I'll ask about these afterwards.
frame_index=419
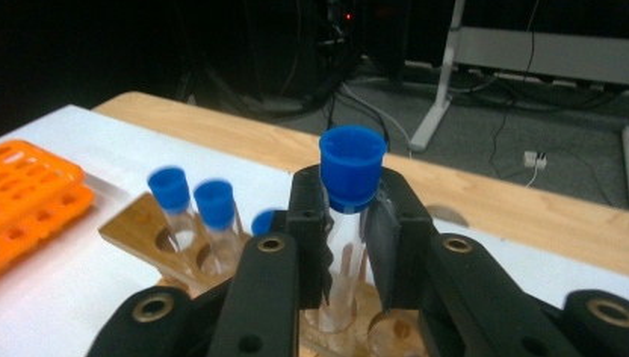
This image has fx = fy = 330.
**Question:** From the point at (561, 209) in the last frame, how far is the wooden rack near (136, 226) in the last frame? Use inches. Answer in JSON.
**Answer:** {"answer_in": 13.9}

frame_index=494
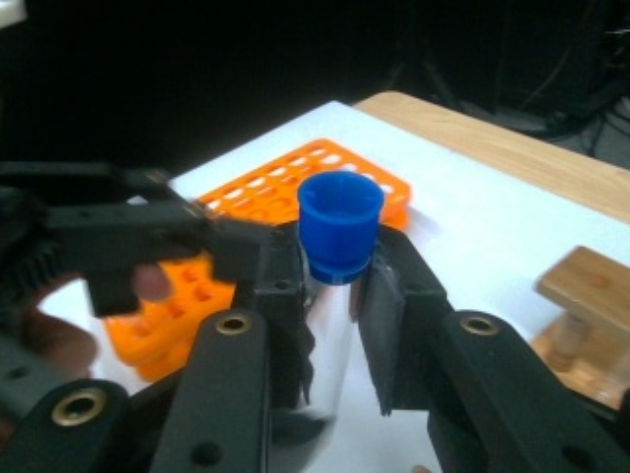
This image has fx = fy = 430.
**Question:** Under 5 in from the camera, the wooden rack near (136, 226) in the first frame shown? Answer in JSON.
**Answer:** {"answer": false}

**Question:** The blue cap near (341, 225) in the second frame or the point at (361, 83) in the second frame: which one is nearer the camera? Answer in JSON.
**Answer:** {"answer": "blue cap near (341, 225) in the second frame"}

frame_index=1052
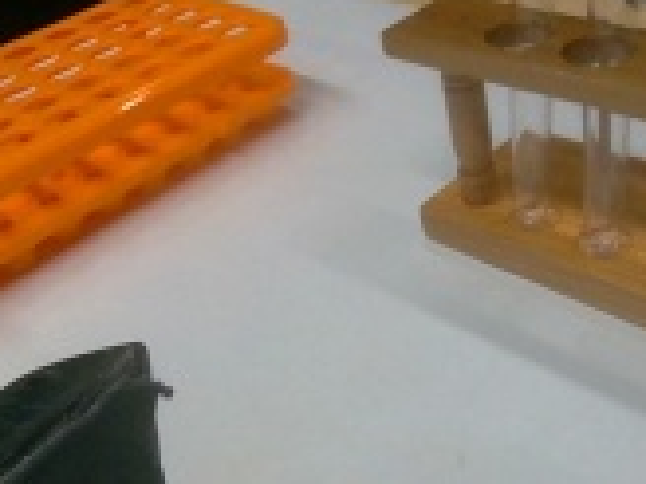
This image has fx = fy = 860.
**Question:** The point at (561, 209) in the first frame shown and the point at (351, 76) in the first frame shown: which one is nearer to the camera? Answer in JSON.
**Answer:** {"answer": "point at (561, 209) in the first frame shown"}

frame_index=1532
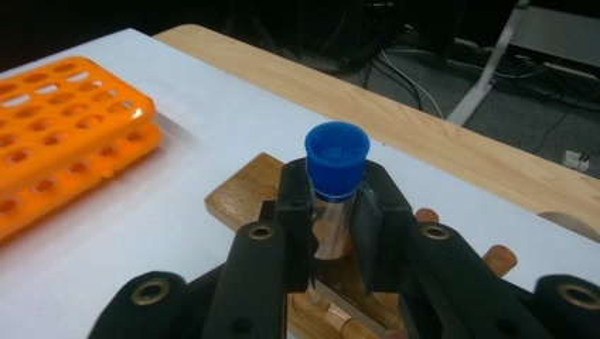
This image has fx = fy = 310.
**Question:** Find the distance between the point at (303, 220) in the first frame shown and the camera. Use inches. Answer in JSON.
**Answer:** {"answer_in": 2.9}

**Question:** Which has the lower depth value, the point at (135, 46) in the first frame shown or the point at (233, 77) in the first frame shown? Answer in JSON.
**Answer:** {"answer": "point at (135, 46) in the first frame shown"}

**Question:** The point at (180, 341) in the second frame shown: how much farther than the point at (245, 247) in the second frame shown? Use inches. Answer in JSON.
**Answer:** {"answer_in": 5.9}

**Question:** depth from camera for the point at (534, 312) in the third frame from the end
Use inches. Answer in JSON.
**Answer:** {"answer_in": 11.6}

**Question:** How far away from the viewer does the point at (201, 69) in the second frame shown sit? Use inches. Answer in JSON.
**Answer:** {"answer_in": 40.4}

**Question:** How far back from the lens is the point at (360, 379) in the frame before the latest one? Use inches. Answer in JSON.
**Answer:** {"answer_in": 11.2}

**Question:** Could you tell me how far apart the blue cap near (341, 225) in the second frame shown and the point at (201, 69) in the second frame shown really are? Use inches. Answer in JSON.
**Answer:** {"answer_in": 42.5}

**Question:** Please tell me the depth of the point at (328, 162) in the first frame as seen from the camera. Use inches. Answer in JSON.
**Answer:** {"answer_in": 2.6}

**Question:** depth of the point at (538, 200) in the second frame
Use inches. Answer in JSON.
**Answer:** {"answer_in": 14.8}

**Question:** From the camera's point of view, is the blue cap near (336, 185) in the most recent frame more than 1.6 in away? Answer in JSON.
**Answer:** {"answer": true}

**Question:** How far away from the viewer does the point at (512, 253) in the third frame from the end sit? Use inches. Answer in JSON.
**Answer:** {"answer_in": 13.3}

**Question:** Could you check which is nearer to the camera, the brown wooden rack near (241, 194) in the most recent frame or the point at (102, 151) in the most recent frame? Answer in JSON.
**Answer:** {"answer": "brown wooden rack near (241, 194) in the most recent frame"}

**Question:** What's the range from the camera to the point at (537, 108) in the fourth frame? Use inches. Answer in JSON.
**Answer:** {"answer_in": 54.2}

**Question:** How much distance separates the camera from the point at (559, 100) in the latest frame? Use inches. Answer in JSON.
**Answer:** {"answer_in": 55.5}

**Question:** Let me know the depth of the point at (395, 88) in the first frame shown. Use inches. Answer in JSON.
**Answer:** {"answer_in": 72.0}

